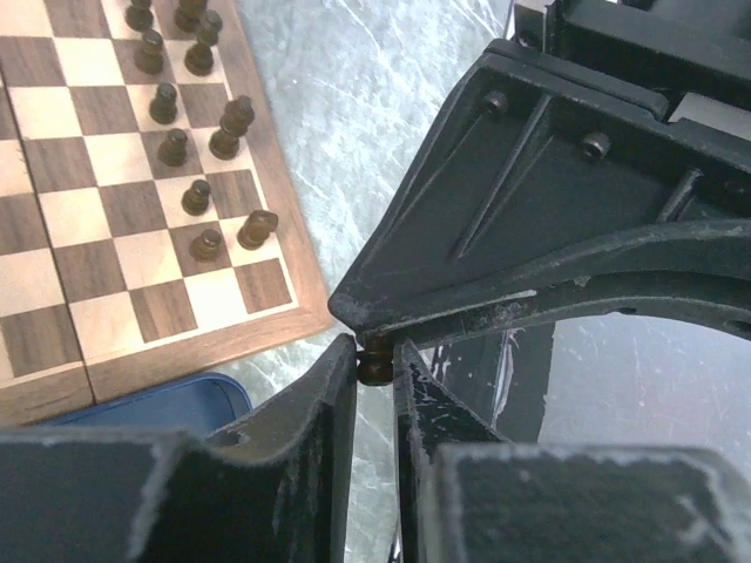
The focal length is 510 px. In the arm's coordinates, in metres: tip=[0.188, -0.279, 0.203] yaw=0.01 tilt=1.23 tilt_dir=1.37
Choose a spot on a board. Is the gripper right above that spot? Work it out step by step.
Board: pixel (19, 233)
Going straight down, the gripper lands at: (377, 344)
Offset right in the image: about -0.120 m
Offset up in the image: about 0.070 m
Image right, in the arm's axes = (cos(yaw), sin(yaw)) = (cos(0.01), sin(0.01)) = (1.000, 0.010)
Image up, in the arm's axes = (-sin(yaw), cos(yaw)) = (-0.010, 1.000)
Move = offset right * image right + offset up * image up = -0.120 * (1.000, 0.010) + 0.070 * (-0.010, 1.000) = (-0.121, 0.069) m
Goal = tip + move = (0.188, -0.279) + (-0.121, 0.069) = (0.067, -0.210) m
Distance to move = sqrt((-0.121)^2 + 0.069^2) = 0.139 m
Lined up (within 0.02 m)? 0.139 >= 0.02, so no
